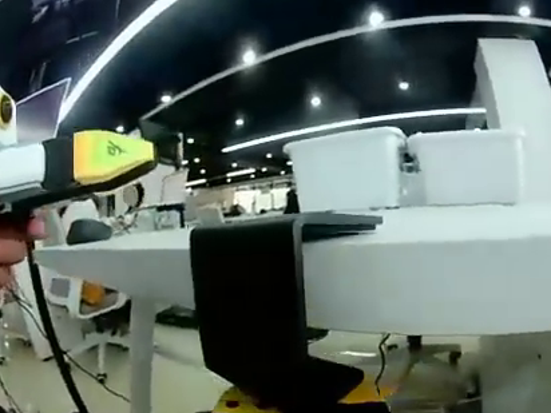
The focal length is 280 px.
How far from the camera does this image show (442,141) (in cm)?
75.2

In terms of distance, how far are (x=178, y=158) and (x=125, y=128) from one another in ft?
11.39

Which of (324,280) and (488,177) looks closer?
(324,280)

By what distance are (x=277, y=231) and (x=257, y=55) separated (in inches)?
144.46

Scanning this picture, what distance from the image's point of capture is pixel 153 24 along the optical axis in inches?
98.24

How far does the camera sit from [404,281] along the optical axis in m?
0.06

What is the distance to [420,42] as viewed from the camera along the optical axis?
285.5 centimetres

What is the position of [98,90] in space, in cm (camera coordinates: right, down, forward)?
(-269.8, -180.7, 338.7)

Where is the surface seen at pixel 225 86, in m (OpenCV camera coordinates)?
(-0.823, -1.912, 4.150)

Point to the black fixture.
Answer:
(261, 302)

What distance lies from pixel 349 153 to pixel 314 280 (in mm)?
903

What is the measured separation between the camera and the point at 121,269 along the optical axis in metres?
0.13

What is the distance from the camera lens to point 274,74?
3.91 meters

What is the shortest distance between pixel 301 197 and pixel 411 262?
99.4 centimetres

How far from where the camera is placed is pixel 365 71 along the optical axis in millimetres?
3717

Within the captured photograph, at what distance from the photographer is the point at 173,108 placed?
4591 mm

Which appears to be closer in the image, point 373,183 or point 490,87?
point 373,183

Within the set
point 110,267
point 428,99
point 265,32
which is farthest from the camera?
point 428,99
